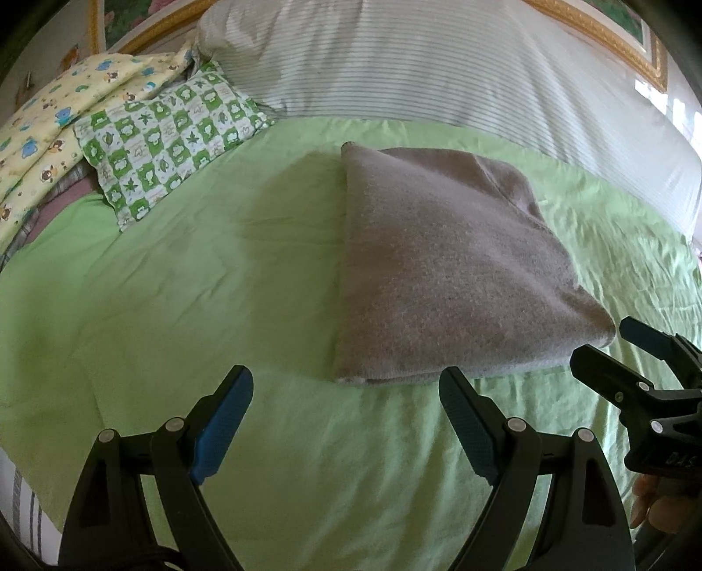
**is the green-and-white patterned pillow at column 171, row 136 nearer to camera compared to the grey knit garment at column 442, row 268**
No.

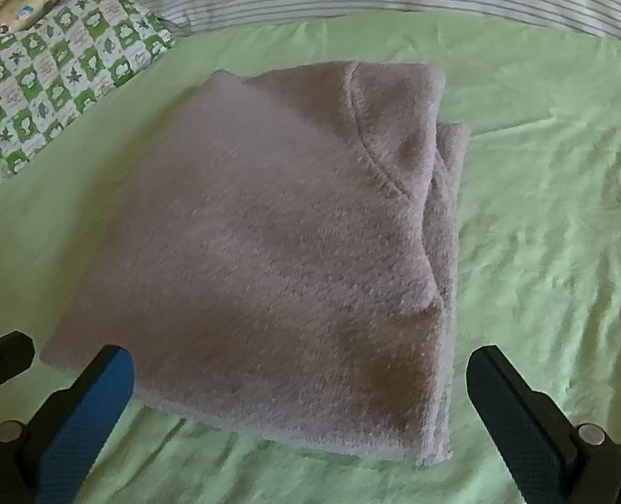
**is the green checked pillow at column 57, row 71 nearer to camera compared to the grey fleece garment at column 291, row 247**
No.

